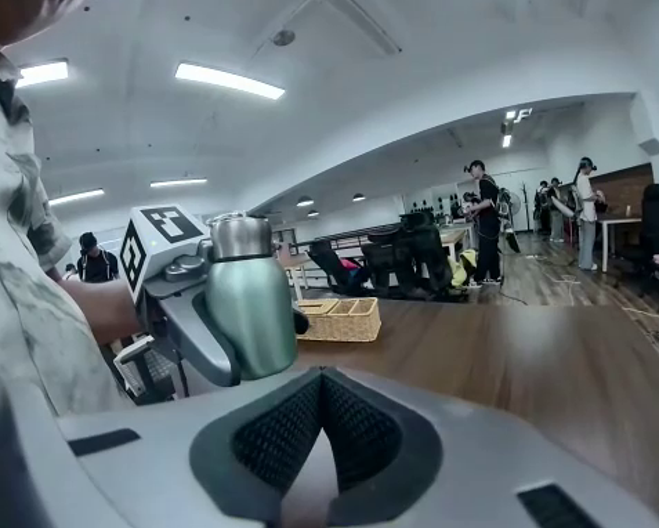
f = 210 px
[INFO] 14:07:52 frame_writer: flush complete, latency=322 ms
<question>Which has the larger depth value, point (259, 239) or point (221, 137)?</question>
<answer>point (221, 137)</answer>
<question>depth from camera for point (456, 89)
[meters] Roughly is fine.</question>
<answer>1.9m</answer>
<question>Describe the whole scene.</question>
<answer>A gripper with a black and white marker cube holds a green metal flask above a brown wooden table, with a woven basket behind it. Another gripper's jaws fill the bottom of the view. Behind the table is a large white room with dark chairs, ceiling lights and several people standing around.</answer>
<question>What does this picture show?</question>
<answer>It shows a hand-held gripper gripping a green flask with a silver top by a wooden table in a large, busy room.</answer>
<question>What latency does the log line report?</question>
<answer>322 ms</answer>
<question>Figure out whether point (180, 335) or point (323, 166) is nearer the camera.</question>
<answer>point (180, 335)</answer>
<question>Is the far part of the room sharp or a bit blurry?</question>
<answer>It looks a bit blurry, with little fine detail.</answer>
